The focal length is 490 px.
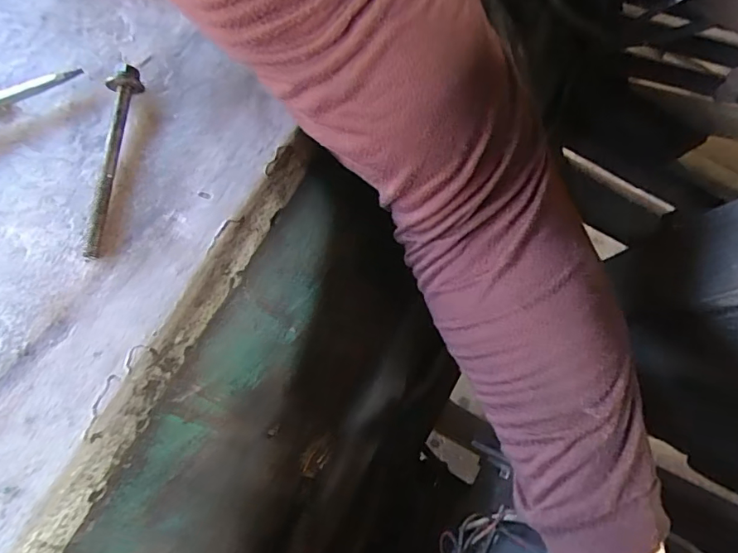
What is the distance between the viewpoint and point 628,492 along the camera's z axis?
27.4 cm

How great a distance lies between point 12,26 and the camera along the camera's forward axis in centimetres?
26.8

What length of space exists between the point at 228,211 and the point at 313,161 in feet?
0.212

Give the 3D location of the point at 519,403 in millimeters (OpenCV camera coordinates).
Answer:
(85, 72, 288)

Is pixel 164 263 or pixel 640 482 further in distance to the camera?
pixel 640 482

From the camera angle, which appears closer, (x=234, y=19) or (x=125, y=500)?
(x=234, y=19)

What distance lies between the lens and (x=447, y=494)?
1.886ft

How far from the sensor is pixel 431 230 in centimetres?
29.3

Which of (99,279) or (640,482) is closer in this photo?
(99,279)

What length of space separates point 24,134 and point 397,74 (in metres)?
0.195

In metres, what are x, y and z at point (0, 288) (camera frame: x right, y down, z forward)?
(-0.176, 0.006, 0.224)

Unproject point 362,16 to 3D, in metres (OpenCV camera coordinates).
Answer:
(-0.003, -0.110, 0.209)

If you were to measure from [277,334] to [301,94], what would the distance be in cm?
14.3

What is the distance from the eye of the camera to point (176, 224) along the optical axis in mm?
249

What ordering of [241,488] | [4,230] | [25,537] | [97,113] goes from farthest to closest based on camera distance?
[241,488] → [97,113] → [4,230] → [25,537]

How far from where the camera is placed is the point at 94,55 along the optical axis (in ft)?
0.879

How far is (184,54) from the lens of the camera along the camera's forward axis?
279 mm

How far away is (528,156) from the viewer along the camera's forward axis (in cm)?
28.9

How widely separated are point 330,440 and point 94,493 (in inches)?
6.89

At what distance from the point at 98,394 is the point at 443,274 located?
0.646 ft

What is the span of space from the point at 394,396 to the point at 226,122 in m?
0.265

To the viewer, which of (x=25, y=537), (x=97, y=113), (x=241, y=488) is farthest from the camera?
(x=241, y=488)

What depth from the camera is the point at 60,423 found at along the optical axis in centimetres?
21.6
